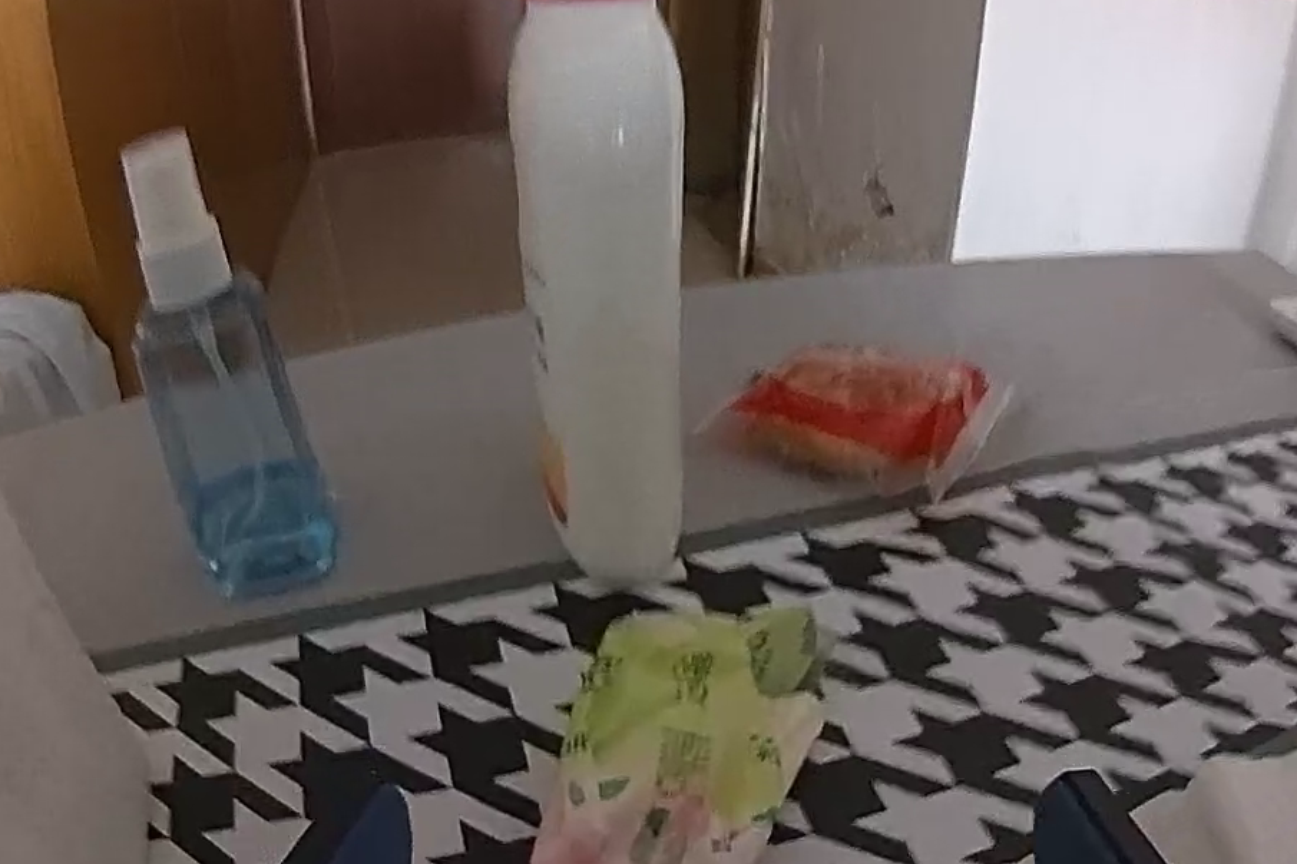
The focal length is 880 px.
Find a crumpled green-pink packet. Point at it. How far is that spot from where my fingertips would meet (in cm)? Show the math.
Where the fingertips would meet: at (717, 766), depth ≈ 13.1 cm
Crumpled green-pink packet: at (685, 774), depth ≈ 16.0 cm
Forward = object depth - fingertip depth = 16.0 - 13.1 = 2.9 cm
Right of the fingertips ≈ -0.6 cm
Down from the fingertips ≈ 1.0 cm
Straight-line distance = √(forward² + right² + down²) = √(2.9² + (-0.6)² + 1.0²) = 3.1 cm
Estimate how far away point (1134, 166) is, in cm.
127.7
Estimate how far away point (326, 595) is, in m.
0.23
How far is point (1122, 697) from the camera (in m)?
0.21
